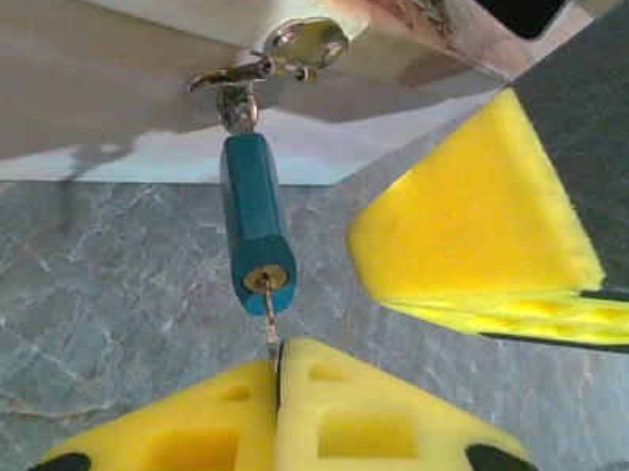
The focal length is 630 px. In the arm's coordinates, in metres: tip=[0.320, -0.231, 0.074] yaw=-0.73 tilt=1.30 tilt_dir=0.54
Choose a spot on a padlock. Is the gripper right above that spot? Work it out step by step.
Padlock: pixel (251, 216)
Spot straight below the gripper: (59, 456)
Gap right in the image ≈ -0.009 m, after correcting for the viewing angle (in raw pixels, the point is right of the landing spot)
Gap up in the image ≈ 0.025 m
Image right, in the arm's axes = (cos(yaw), sin(yaw)) = (cos(-0.73), sin(-0.73)) = (0.745, -0.667)
Image up, in the arm's axes = (-sin(yaw), cos(yaw)) = (0.667, 0.745)
Move = gap right * image right + gap up * image up = -0.009 * (0.745, -0.667) + 0.025 * (0.667, 0.745) = (0.010, 0.025) m
New position = tip + move = (0.320, -0.231) + (0.010, 0.025) = (0.330, -0.206) m
Length of the move = sqrt(0.010^2 + 0.025^2) = 0.027 m
Lined up (within 0.02 m)? 0.027 >= 0.02, so no
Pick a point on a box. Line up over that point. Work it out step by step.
Box: pixel (91, 80)
Spot straight below the gripper: (59, 456)
Gap right in the image ≈ -0.035 m, after correcting for the viewing angle (in raw pixels, the point is right of the landing spot)
Gap up in the image ≈ 0.049 m
Image right, in the arm's axes = (cos(yaw), sin(yaw)) = (cos(-0.73), sin(-0.73)) = (0.745, -0.667)
Image up, in the arm's axes = (-sin(yaw), cos(yaw)) = (0.667, 0.745)
Move = gap right * image right + gap up * image up = -0.035 * (0.745, -0.667) + 0.049 * (0.667, 0.745) = (0.007, 0.060) m
New position = tip + move = (0.320, -0.231) + (0.007, 0.060) = (0.327, -0.171) m
Length of the move = sqrt(0.007^2 + 0.060^2) = 0.060 m
Lined up already (within 0.02 m)? 0.060 >= 0.02, so no
